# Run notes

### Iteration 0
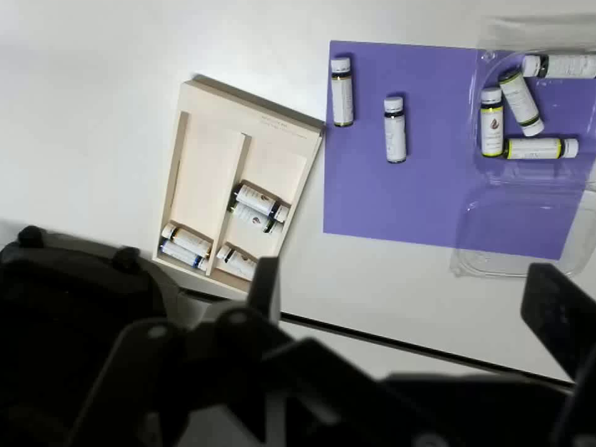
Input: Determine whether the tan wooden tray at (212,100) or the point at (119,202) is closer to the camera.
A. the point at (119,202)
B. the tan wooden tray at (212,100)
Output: B
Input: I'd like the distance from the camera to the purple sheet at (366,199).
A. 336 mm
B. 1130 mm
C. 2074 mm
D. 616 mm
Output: D

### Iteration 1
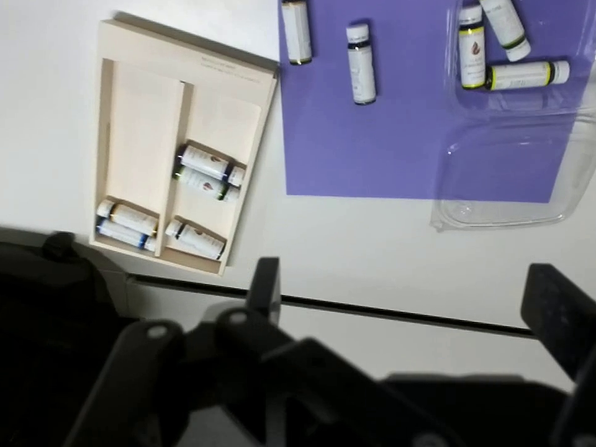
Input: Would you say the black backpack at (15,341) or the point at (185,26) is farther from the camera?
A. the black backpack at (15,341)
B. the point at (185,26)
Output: A
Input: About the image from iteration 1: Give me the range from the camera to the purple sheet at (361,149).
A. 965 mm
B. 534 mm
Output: B
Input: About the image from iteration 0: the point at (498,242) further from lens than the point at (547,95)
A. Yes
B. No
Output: A
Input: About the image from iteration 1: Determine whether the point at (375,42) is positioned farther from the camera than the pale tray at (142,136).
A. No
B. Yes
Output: A
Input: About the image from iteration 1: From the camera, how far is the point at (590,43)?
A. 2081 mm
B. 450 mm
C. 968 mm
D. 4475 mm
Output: B
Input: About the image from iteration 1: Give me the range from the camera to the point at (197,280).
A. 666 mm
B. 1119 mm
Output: A
